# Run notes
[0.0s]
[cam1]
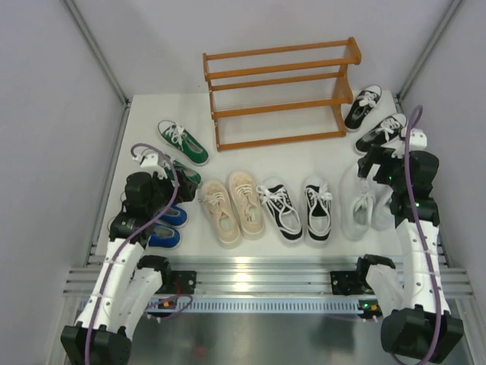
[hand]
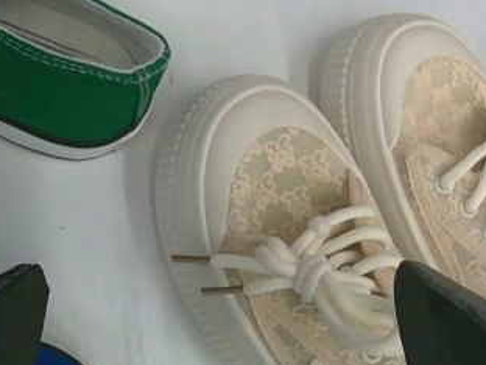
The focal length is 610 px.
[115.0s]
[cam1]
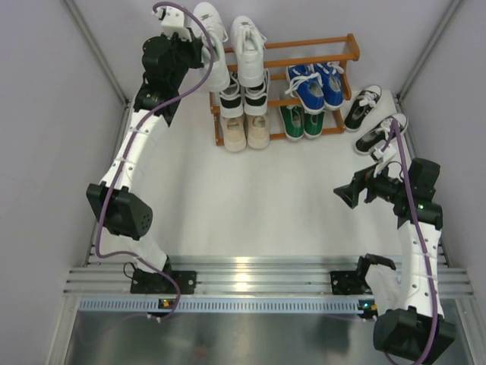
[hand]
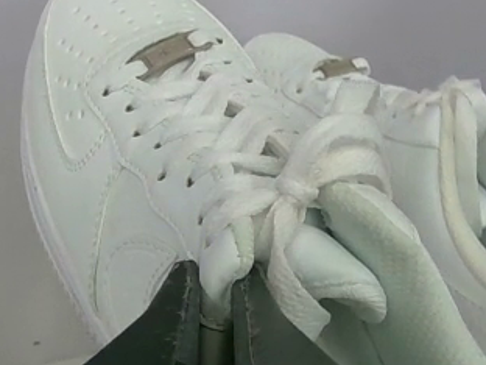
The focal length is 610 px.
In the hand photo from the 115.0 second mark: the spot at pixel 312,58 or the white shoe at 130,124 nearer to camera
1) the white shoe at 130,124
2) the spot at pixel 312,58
1
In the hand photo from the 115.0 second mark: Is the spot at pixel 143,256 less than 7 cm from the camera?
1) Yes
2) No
2
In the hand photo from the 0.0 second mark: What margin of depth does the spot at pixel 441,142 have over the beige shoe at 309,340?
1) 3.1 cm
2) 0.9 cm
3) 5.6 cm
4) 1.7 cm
3
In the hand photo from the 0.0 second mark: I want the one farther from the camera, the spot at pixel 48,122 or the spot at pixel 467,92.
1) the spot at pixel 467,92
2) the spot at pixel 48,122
1
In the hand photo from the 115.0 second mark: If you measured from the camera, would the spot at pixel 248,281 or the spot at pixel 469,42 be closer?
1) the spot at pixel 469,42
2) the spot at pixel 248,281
2
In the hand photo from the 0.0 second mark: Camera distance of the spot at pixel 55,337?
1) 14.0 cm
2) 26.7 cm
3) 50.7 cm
2
